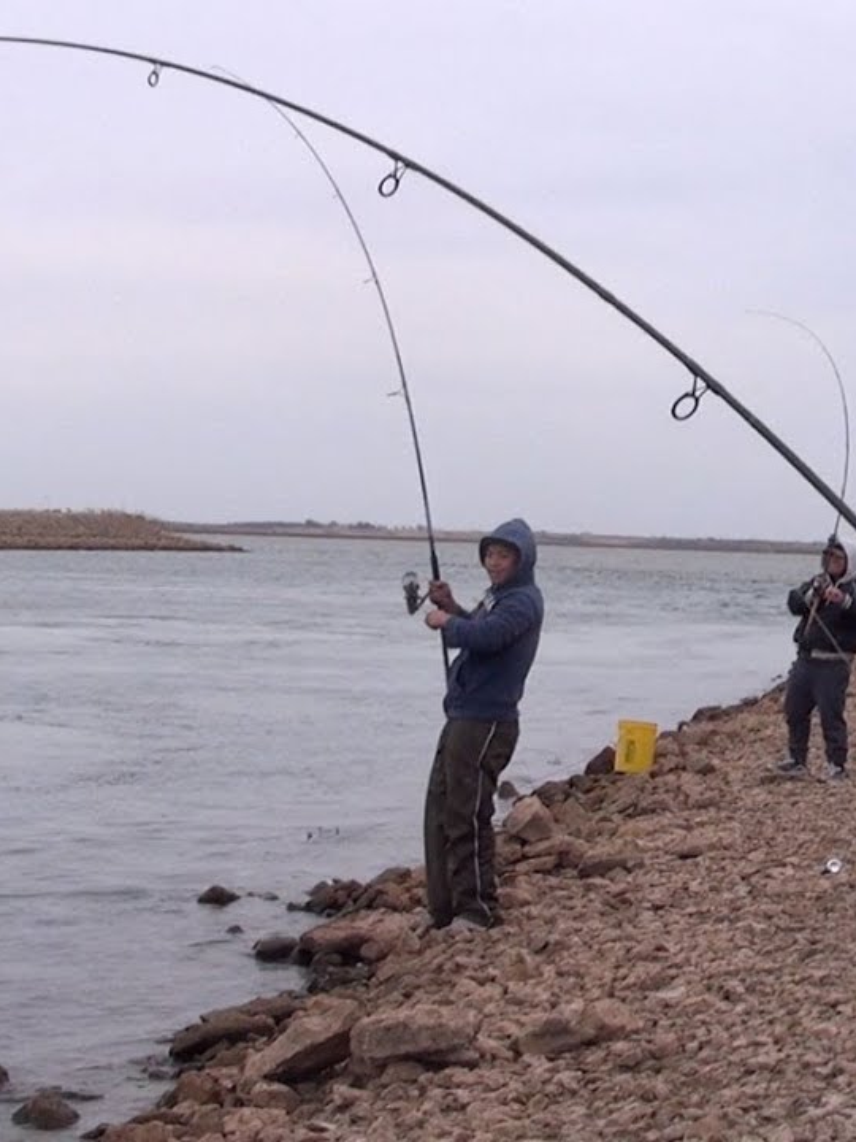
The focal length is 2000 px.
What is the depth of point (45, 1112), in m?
6.875
